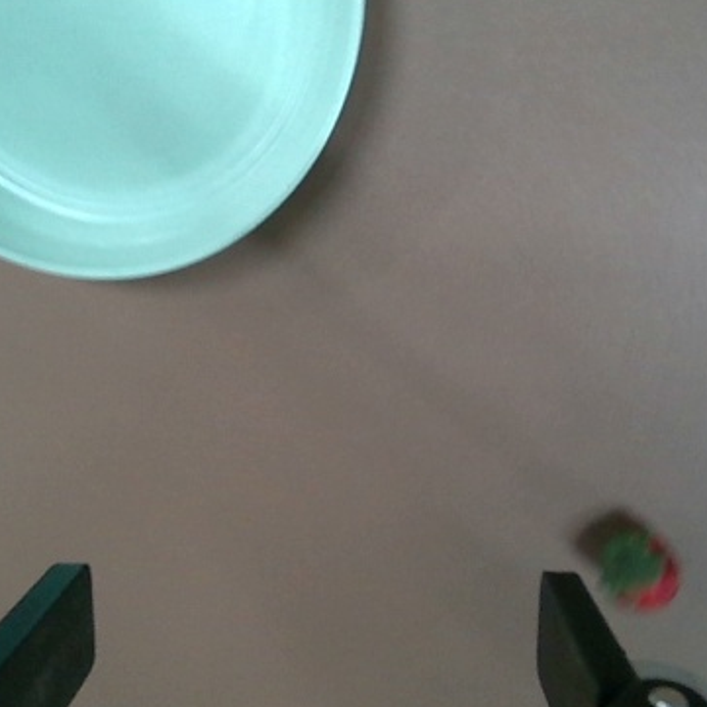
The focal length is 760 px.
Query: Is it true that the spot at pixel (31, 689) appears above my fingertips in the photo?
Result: no
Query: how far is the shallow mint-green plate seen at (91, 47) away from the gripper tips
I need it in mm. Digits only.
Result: 216
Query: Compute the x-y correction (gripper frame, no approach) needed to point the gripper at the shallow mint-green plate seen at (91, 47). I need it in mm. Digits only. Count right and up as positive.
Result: (-89, 153)
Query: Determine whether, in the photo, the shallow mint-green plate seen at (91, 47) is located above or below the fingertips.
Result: above
